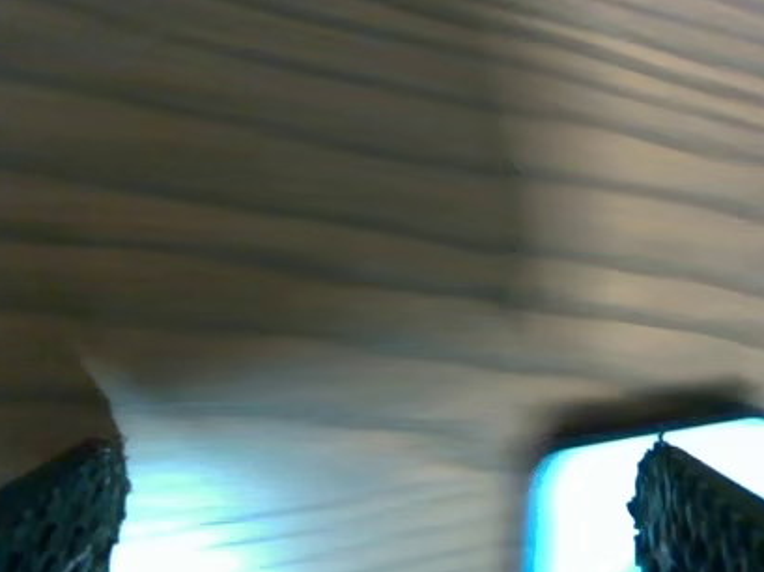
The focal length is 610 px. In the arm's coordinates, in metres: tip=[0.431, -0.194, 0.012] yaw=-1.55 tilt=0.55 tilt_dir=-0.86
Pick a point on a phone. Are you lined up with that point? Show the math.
Phone: pixel (580, 561)
Where the gripper would land: (329, 426)
Offset right in the picture ≈ 0.060 m
Offset up in the picture ≈ -0.040 m
Picture right, in the arm's axes = (cos(yaw), sin(yaw)) = (cos(-1.55), sin(-1.55)) = (0.021, -1.000)
Picture up, in the arm's axes = (-sin(yaw), cos(yaw)) = (1.000, 0.021)
Move = offset right * picture right + offset up * picture up = 0.060 * (0.021, -1.000) + (-0.040) * (1.000, 0.021) = (-0.039, -0.061) m
Target = tip + move = (0.431, -0.194) + (-0.039, -0.061) = (0.392, -0.255) m
Distance to move = sqrt((-0.039)^2 + (-0.061)^2) = 0.072 m
Lined up (within 0.02 m)? 0.072 >= 0.02, so no
